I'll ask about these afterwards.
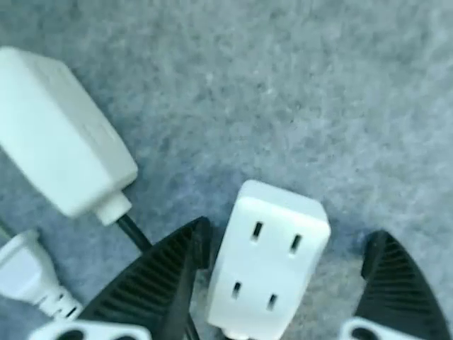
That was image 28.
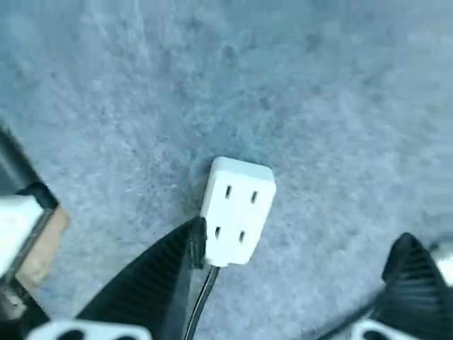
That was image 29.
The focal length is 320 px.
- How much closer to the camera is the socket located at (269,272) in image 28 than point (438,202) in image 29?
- 6.8 centimetres
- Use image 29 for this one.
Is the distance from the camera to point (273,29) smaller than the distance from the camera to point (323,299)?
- Yes
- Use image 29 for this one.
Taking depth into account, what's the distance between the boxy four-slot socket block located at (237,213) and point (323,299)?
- 8.6 centimetres
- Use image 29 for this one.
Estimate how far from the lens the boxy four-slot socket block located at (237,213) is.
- 14.6 centimetres
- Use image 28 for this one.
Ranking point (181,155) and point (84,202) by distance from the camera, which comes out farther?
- Point (181,155)
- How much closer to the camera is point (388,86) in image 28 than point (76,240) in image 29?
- 7.1 centimetres
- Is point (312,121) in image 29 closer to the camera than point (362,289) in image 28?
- No
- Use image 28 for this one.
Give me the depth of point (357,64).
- 10.1 centimetres
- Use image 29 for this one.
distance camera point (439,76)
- 14.1 centimetres
